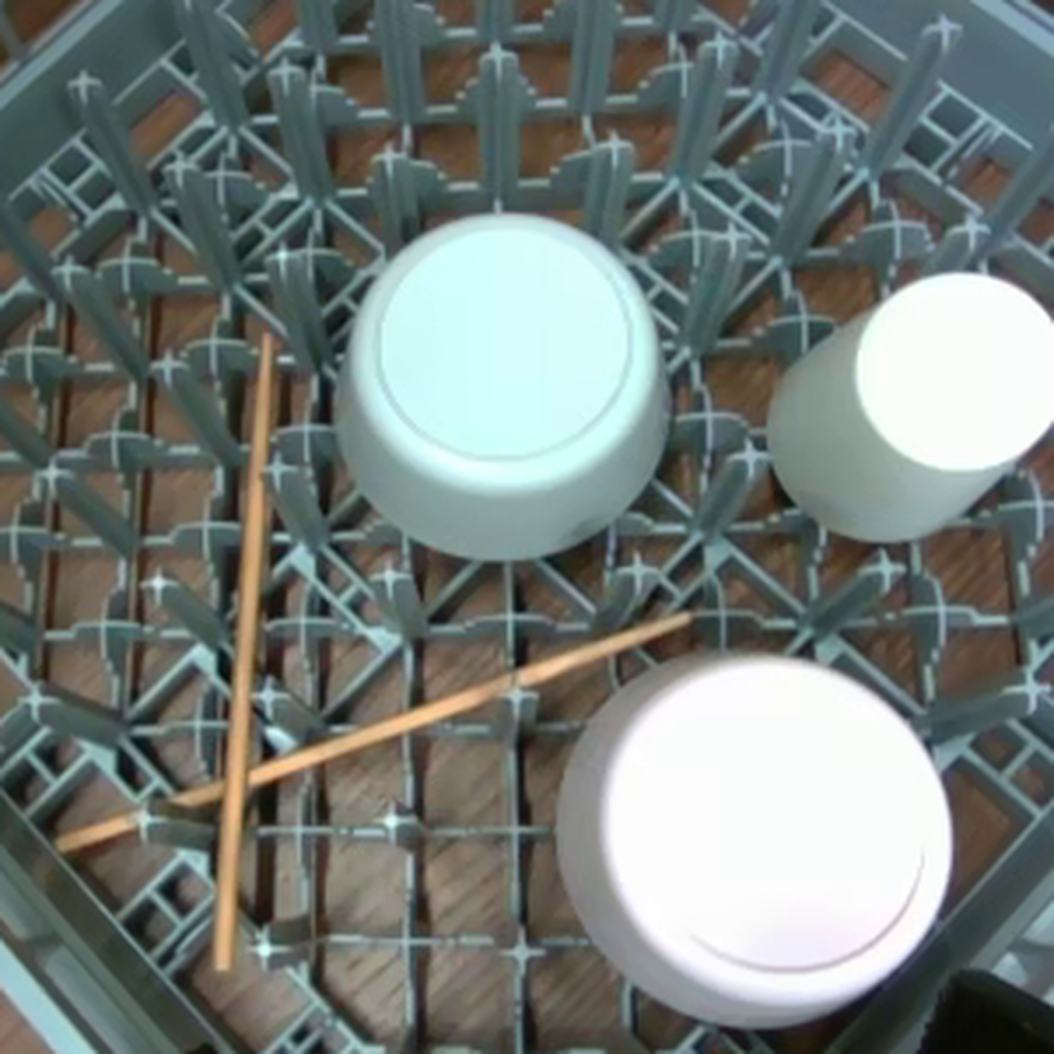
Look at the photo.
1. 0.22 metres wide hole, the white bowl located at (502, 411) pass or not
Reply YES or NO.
YES.
